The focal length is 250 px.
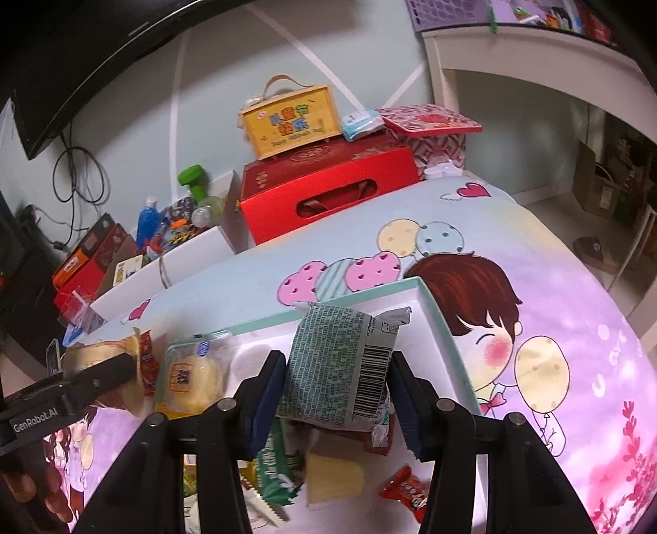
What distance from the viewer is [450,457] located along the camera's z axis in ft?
0.17

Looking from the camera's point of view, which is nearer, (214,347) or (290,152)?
(214,347)

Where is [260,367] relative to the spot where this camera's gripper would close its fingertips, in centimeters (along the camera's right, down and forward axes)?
(-7.2, 4.0, 10.5)

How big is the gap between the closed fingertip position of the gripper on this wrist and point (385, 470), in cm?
10.3

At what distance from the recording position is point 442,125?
399mm

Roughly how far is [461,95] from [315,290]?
81.2cm

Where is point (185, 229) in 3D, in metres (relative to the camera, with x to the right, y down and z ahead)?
(-0.369, -0.152, 0.543)

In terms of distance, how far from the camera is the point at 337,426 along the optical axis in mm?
106

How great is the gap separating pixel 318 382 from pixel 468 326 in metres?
0.15

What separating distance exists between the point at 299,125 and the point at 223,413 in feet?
1.87

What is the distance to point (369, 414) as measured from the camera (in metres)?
0.10

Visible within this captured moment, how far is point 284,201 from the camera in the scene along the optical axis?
0.41 m

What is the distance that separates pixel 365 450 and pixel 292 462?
55 mm

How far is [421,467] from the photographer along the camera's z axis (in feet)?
0.46

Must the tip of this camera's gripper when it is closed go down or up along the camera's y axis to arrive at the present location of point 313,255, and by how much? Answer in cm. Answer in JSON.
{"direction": "up", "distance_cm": 8.1}

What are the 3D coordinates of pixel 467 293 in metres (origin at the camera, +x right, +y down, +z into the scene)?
(0.127, 0.004, 0.215)

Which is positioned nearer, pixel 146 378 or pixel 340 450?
pixel 340 450

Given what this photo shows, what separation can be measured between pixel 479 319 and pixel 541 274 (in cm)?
10.0

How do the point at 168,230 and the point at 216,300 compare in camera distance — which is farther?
the point at 168,230

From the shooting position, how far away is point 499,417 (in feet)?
0.46

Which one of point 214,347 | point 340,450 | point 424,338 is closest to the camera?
point 340,450

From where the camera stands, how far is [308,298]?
0.28 metres

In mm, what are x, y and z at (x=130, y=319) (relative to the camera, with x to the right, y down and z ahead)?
(-373, 54, 353)

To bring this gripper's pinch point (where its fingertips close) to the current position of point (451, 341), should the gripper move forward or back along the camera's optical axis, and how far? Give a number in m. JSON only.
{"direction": "forward", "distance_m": 0.045}

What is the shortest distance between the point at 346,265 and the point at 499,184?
3.142ft

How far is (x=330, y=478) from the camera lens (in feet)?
0.42

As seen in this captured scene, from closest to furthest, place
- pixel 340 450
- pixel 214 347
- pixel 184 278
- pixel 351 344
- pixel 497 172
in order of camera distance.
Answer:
pixel 351 344 → pixel 340 450 → pixel 214 347 → pixel 184 278 → pixel 497 172
